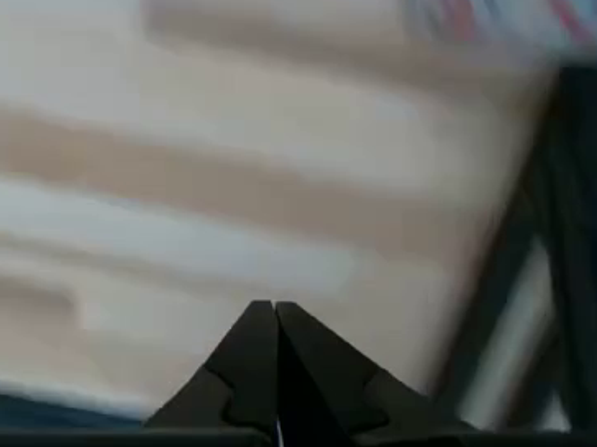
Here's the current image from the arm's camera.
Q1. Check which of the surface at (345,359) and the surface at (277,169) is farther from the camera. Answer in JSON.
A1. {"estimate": "surface at (277,169)"}

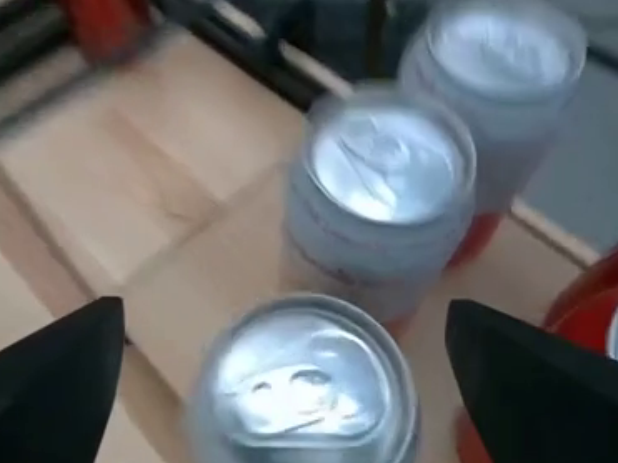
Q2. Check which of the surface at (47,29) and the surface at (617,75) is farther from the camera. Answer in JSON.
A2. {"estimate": "surface at (617,75)"}

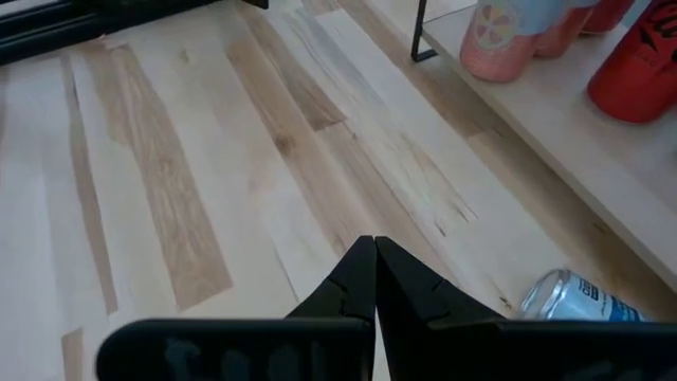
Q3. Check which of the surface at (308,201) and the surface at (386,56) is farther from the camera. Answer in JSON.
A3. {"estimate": "surface at (386,56)"}

